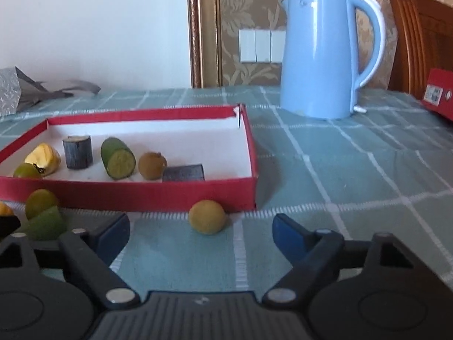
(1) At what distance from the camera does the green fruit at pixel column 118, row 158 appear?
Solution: 0.282 m.
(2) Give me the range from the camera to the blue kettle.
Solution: Maybe 0.437 m.
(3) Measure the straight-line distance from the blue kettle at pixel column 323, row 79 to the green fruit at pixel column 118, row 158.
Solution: The distance is about 0.364 m.
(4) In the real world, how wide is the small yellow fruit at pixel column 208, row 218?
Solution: Looks like 0.028 m.
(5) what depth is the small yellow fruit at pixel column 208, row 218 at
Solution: The camera is 0.205 m from the small yellow fruit at pixel column 208, row 218.
